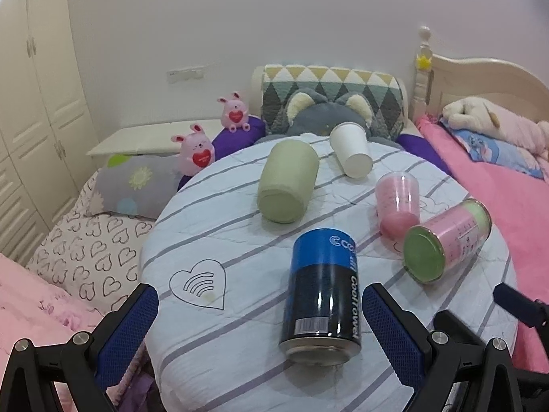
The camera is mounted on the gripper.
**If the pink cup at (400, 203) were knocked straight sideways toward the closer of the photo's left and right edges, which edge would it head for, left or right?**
Right.

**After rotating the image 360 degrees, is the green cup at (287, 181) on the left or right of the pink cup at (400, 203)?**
Left.

